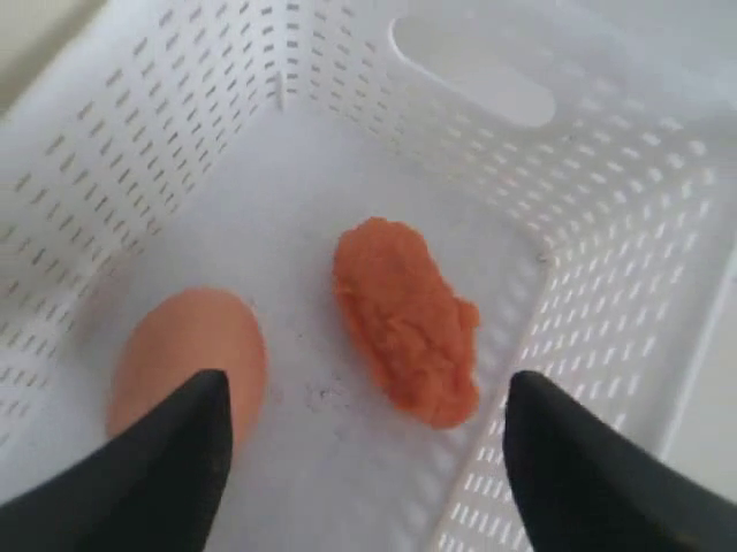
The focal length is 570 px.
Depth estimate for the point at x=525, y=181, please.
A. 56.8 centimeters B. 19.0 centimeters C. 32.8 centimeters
B. 19.0 centimeters
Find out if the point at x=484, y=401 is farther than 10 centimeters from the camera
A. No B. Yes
B. Yes
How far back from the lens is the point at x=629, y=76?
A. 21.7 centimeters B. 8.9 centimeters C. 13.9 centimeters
C. 13.9 centimeters
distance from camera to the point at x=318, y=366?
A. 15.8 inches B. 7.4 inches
B. 7.4 inches
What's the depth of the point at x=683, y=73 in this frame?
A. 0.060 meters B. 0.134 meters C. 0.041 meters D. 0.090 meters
B. 0.134 meters
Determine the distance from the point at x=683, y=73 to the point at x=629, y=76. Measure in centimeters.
1.2 centimeters
